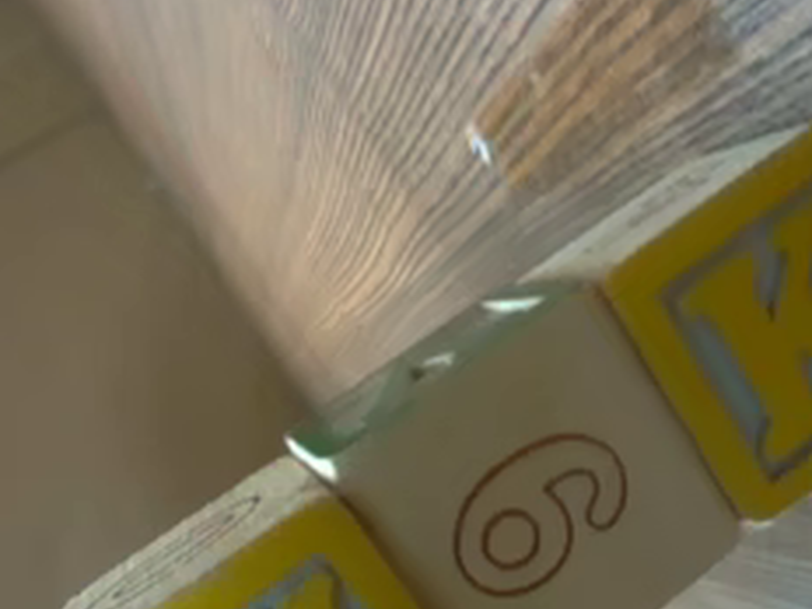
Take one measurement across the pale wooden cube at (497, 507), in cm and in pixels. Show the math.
True size: about 2.7 cm
Opposite edges: (408, 574), (655, 389)
Apparent size = sqrt((655 - 408)^2 + (574 - 389)^2) = 309 px
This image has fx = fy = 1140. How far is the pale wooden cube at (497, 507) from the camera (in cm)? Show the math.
Distance from the camera = focal length * true size / apparent size = 1140 * 2.7 / 309 = 10.0 cm
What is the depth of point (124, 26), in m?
0.499
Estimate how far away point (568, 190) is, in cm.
18.2
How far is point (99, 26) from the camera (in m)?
0.571
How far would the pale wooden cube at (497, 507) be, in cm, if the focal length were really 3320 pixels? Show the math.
Distance from the camera = focal length * true size / apparent size = 3320 * 2.7 / 309 = 29.0 cm
